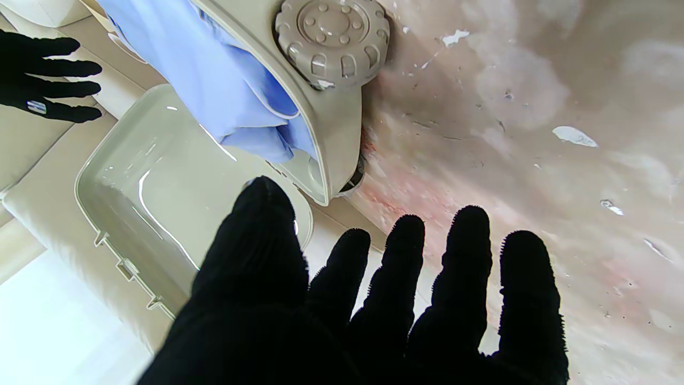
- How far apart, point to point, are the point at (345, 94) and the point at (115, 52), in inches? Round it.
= 27
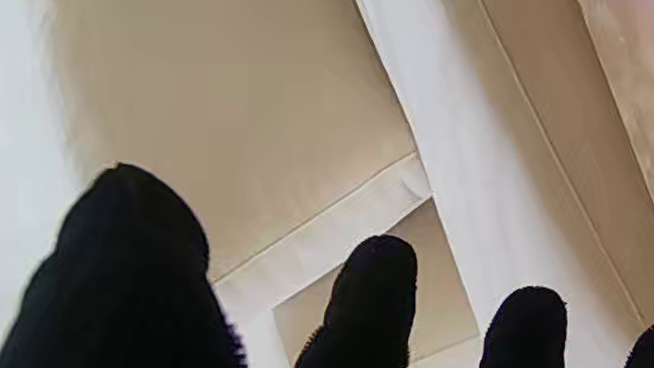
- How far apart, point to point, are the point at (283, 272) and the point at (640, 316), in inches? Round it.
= 9
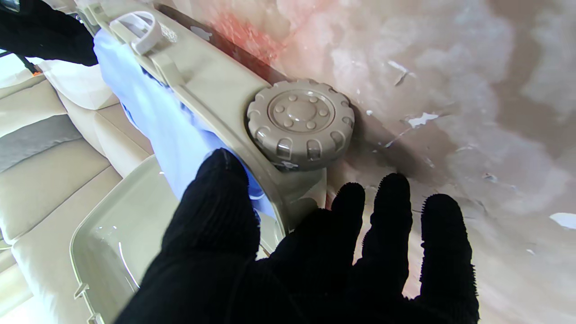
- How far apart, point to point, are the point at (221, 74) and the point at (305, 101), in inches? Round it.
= 2
